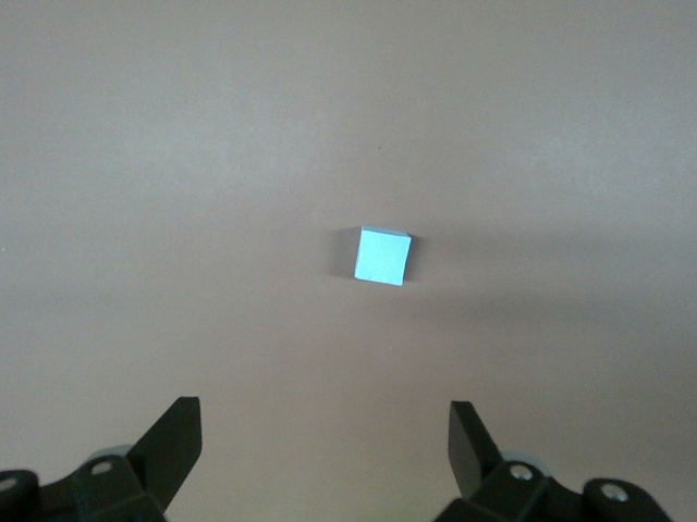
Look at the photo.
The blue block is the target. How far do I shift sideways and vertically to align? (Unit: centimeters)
right: 4.8cm / up: 5.1cm
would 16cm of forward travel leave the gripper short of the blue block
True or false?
true
